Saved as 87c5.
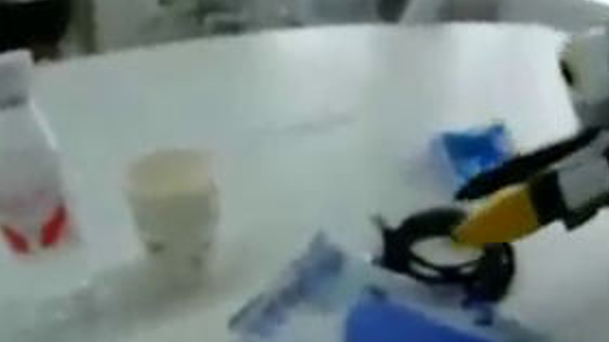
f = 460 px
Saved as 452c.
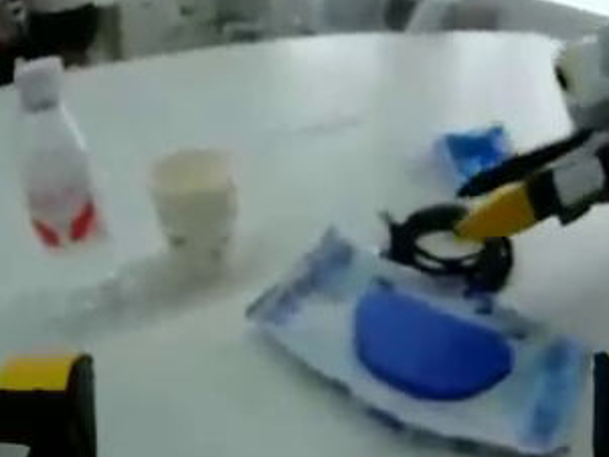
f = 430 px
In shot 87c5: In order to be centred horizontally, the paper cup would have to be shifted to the right.
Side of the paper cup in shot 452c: left.
